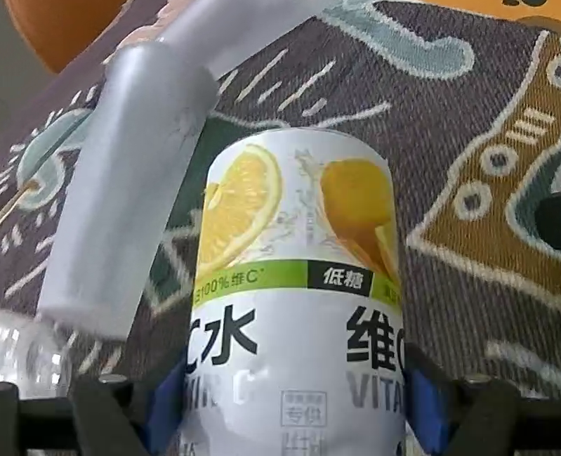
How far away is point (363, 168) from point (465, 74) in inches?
8.69

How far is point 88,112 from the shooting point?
44.9 cm

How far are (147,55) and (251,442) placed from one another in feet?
0.924

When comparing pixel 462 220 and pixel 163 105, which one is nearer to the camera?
pixel 462 220

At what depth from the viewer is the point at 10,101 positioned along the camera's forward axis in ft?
5.169

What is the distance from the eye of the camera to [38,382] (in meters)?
0.269

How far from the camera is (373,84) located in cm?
34.8

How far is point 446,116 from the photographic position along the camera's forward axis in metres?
0.309

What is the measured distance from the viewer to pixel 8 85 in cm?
154.8

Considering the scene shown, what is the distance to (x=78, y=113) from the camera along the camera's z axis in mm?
453

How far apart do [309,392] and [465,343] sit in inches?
5.57

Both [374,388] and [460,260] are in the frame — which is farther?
[460,260]

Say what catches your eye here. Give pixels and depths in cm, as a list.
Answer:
- patterned cloth (548, 323): 21.6 cm
- printed cup (295, 316): 11.8 cm

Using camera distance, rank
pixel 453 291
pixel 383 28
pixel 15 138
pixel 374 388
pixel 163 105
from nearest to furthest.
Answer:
pixel 374 388
pixel 453 291
pixel 163 105
pixel 383 28
pixel 15 138

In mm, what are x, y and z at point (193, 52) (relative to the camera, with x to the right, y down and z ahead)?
(-67, -133, 378)

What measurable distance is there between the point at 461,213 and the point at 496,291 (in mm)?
50

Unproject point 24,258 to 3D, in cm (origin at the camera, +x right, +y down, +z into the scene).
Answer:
(-20.0, 2.4, 37.5)

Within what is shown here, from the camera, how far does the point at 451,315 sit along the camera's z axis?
23.7cm
